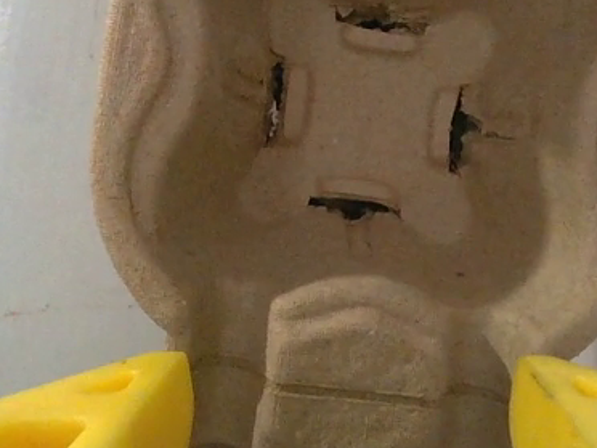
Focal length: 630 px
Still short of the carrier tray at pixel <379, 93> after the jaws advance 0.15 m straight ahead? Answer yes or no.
No.
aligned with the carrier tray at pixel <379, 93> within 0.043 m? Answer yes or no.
Yes.
